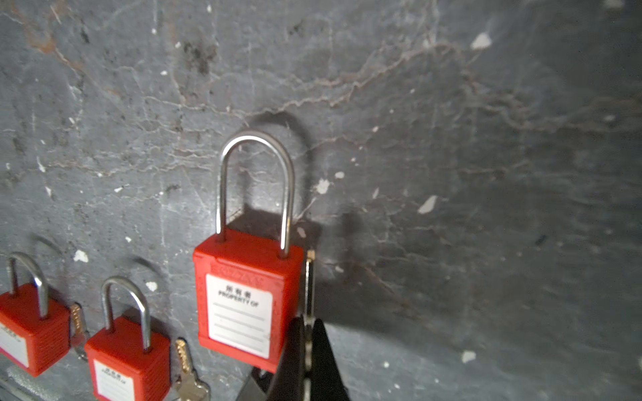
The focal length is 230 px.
Measure longest side of the labelled red padlock at (x=248, y=268). (Unit: cm)
=> approx. 8.5 cm
the labelled red padlock at (x=248, y=268), width
(Unit: cm)
=> approx. 4.0 cm
How far off is the labelled red padlock at (x=248, y=268) from whoever took this picture (cm)?
=> approx. 8.0 cm
